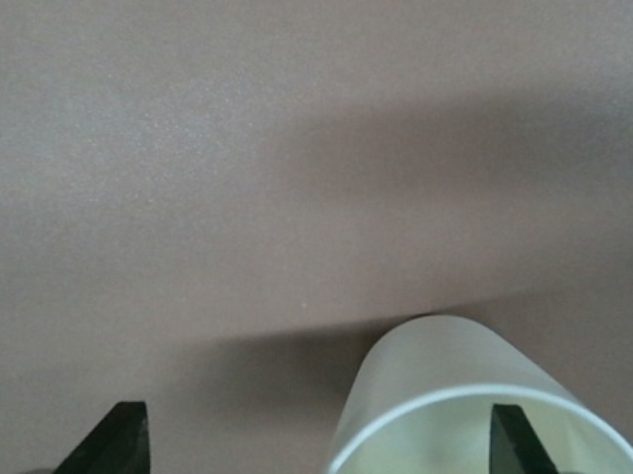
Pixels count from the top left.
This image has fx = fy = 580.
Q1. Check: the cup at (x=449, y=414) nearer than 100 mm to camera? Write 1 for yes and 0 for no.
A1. 0

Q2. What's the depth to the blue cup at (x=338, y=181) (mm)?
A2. There isn't a blue cup in this view.

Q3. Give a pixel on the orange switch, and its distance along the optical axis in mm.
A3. I don't see any orange switch in this image.

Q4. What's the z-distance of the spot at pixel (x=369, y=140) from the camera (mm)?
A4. About 189 mm.

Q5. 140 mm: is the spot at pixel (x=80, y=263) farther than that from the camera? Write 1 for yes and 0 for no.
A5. 1

